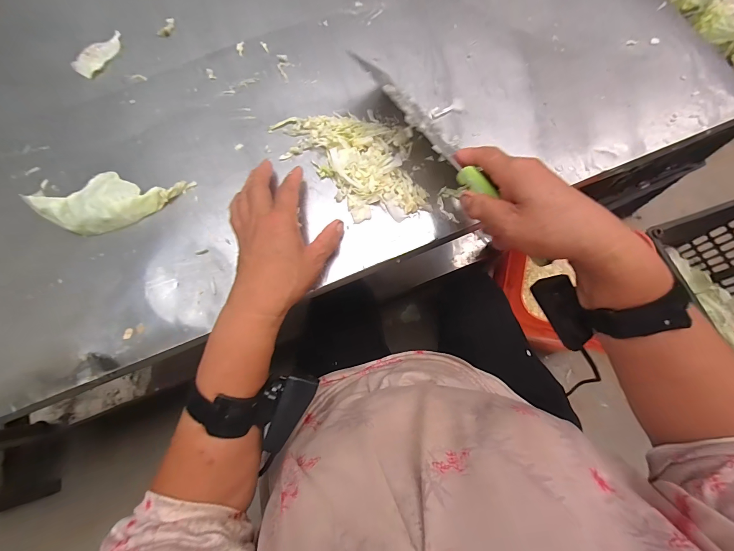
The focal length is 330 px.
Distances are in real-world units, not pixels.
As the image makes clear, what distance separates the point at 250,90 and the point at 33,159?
0.908 feet

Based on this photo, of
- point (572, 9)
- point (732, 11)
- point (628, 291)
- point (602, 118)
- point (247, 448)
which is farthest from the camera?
point (732, 11)

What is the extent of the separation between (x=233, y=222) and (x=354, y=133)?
6.62 inches

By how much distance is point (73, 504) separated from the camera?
3.743ft

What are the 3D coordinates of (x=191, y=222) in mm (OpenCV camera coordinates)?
(-191, -58, 357)

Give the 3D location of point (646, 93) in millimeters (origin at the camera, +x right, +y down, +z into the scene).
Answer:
(339, -220, 395)

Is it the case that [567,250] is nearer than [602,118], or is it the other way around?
[567,250]

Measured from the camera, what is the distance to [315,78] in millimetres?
419

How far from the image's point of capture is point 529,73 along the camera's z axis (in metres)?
0.412

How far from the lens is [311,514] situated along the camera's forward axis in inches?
9.37

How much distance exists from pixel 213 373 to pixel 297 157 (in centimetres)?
25.1

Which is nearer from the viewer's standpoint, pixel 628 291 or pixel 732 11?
pixel 628 291

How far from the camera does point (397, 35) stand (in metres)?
0.435

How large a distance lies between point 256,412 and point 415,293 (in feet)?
2.858

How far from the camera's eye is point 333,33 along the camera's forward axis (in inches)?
17.37

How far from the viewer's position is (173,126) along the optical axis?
0.410m

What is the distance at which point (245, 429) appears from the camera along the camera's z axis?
0.287 metres

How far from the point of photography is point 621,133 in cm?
38.3

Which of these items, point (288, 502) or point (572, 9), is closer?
point (288, 502)

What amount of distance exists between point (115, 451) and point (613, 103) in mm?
1604

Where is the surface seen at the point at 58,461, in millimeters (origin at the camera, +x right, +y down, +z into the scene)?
(-936, 565, 993)

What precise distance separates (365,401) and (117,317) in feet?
0.883

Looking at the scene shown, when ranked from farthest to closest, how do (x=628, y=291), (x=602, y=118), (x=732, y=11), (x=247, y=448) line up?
(x=732, y=11) > (x=602, y=118) > (x=247, y=448) > (x=628, y=291)
